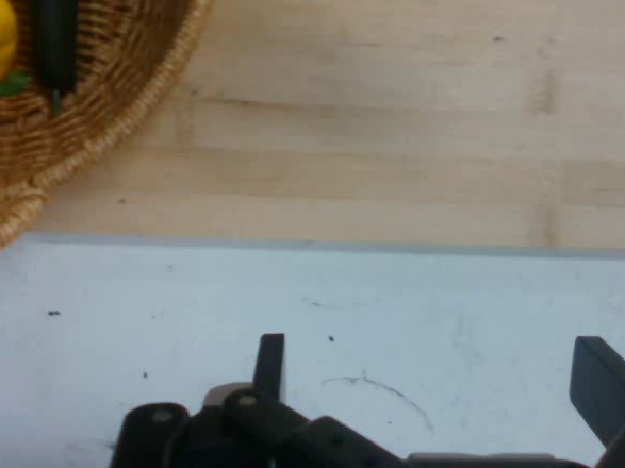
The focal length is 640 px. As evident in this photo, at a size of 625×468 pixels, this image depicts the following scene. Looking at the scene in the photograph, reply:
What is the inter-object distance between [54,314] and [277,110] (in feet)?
0.507

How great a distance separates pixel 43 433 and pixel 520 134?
0.959 ft

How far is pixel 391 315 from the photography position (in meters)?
0.343

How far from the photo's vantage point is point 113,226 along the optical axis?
0.333 metres

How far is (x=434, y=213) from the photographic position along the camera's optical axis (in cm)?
34.5

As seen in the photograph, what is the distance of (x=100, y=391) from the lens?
0.332m

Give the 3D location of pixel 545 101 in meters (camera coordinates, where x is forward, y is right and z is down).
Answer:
(0.346, 0.125, -0.071)

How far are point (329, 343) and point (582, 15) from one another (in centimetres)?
22.1

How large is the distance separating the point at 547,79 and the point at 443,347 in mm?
154

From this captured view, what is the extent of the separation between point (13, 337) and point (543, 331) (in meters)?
0.276

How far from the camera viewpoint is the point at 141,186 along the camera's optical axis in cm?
33.3

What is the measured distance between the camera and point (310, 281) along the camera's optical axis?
340 mm

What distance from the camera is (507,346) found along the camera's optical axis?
348 millimetres

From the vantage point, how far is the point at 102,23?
0.318 meters

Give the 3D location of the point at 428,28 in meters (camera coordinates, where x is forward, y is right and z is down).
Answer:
(0.341, 0.061, -0.109)

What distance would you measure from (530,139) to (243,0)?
0.551ft

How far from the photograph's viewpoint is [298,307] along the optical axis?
339 millimetres

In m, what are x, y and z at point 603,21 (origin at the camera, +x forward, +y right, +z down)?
(0.347, 0.155, -0.114)
